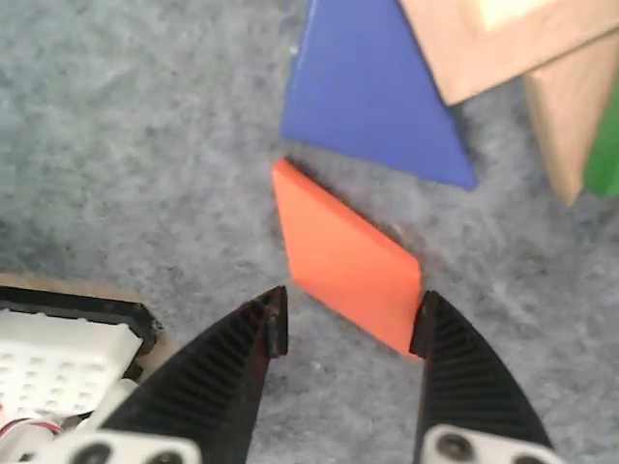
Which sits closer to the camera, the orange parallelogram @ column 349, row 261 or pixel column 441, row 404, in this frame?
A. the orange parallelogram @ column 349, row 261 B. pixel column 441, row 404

B

